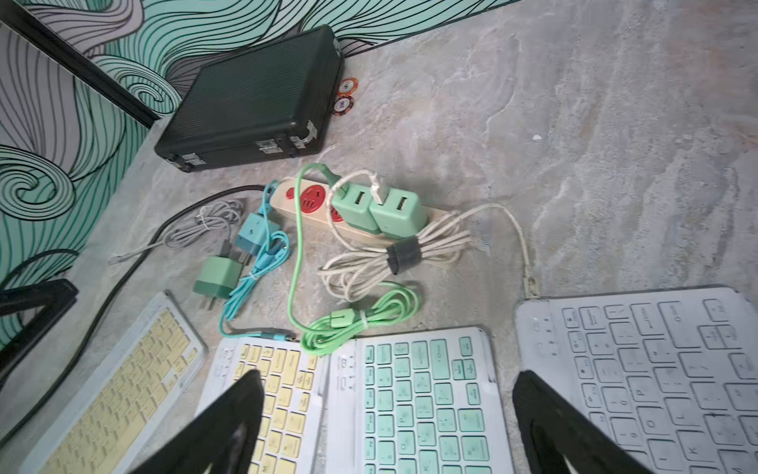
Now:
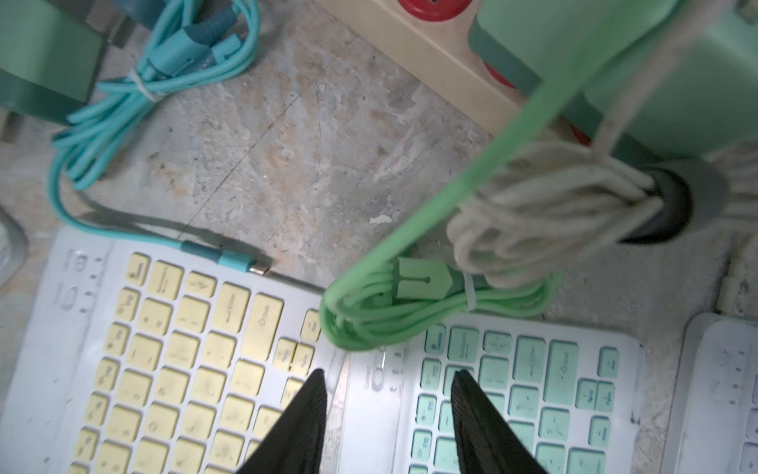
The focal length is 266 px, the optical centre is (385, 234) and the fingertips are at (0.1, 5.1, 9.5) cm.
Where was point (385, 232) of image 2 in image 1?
[343, 307]
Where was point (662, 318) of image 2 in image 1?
[497, 313]
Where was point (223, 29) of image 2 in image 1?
[279, 248]
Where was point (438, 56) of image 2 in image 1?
[345, 230]
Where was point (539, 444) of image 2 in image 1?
[437, 409]
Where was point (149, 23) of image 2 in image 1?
[256, 254]
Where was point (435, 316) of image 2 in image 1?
[348, 332]
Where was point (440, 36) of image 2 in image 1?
[343, 225]
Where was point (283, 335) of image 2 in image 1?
[300, 369]
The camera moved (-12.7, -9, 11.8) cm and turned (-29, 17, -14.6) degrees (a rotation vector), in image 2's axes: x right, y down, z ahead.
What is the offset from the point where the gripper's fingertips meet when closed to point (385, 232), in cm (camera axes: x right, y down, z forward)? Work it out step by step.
Match in image 1: (343, 307)
Lens distortion: small
Without the rotation = (343, 307) rotated by (29, -17, 14.6) degrees = (253, 144)
Disparity in x = 253 - 385 = -132 px
Pixels from centre = 253 - 385 = -132 px
Depth = (focal length * move right - pixels from centre * move ahead) / disparity = (266 * (-12.7) - (-132) * 11.8) / (-132) = (-3378.2 - (-1557.6)) / (-132) = -1820.6 / (-132) = 13.8 cm
Right of the camera = (x - centre x) * depth / focal length = (385 - 385) * 13.8 / 266 = 0.0 cm
Down from the camera = (y - centre y) * depth / focal length = (232 - 234) * 13.8 / 266 = -0.1 cm
Offset = (right, down, depth) - fingertips = (0.0, -0.1, 13.8) - (0.1, 5.1, 9.5) = (-0.1, -5.2, 4.3) cm
Would closing now pinch that exact spot? no
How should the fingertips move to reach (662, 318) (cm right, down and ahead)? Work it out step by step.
Match in image 1: (497, 313)
Lens distortion: small
Without the rotation = (497, 313) rotated by (29, -17, 14.6) degrees = (405, 189)
Disparity in x = 405 - 662 = -257 px
Pixels from centre = 405 - 385 = 20 px
Depth = (focal length * move right - pixels from centre * move ahead) / disparity = (266 * (-12.7) - 20 * 11.8) / (-257) = (-3378.2 - 236) / (-257) = -3614.2 / (-257) = 14.1 cm
Right of the camera ~ 14.7 cm
Down from the camera ~ 4.2 cm
Offset = (right, down, depth) - fingertips = (14.7, 4.2, 14.1) - (0.1, 5.1, 9.5) = (14.6, -0.9, 4.6) cm
Would closing now pinch that exact spot? no
